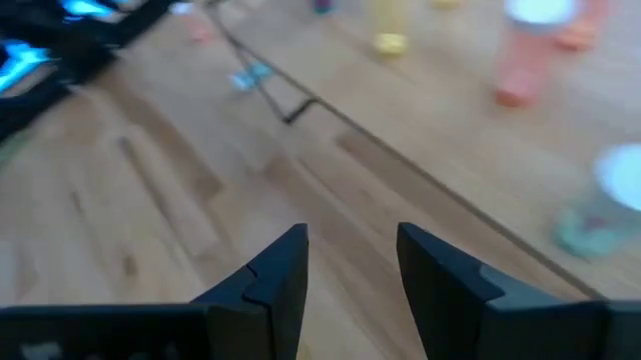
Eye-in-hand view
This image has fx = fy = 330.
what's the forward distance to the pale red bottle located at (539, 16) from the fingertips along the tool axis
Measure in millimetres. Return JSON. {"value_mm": 67}
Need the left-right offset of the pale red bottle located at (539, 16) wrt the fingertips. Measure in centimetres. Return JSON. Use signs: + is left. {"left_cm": -8.5}
